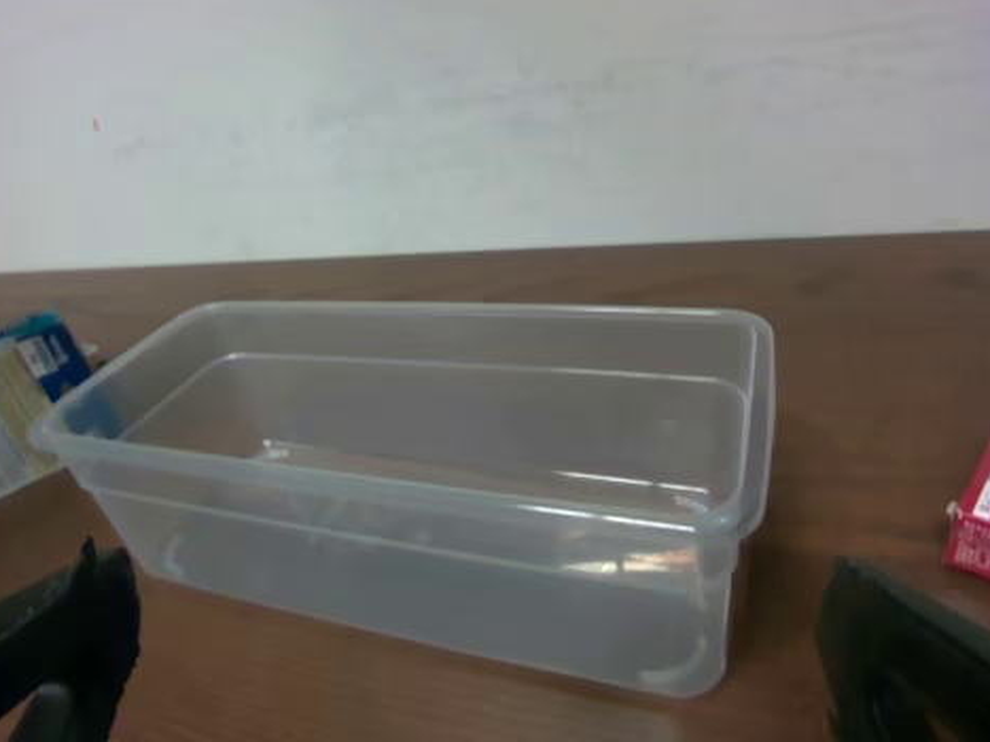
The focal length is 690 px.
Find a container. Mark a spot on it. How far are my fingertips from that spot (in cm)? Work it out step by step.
Where the fingertips would meet: pixel (475, 610), depth ≈ 9.5 cm
Container: pixel (297, 507), depth ≈ 26.2 cm
Ahead = object depth − fingertip depth = 26.2 − 9.5 = 16.7 cm
Right of the fingertips ≈ -6.8 cm
Down from the fingertips ≈ 2.2 cm
Straight-line distance = √(ahead² + right² + down²) = √(16.7² + (-6.8)² + 2.2²) = 18.2 cm
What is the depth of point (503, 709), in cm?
26.1
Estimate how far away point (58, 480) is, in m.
0.451
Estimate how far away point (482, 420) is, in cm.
36.7
